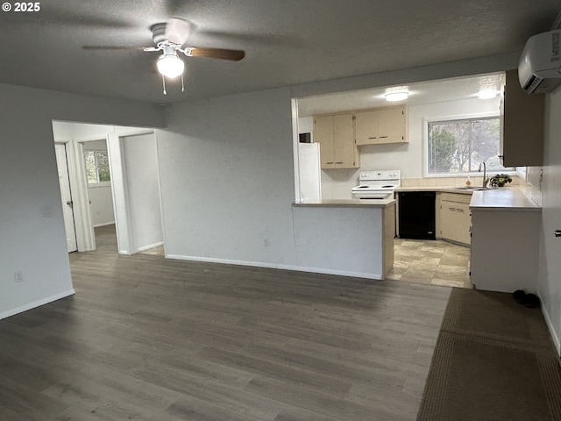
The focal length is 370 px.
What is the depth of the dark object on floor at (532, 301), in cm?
338.7
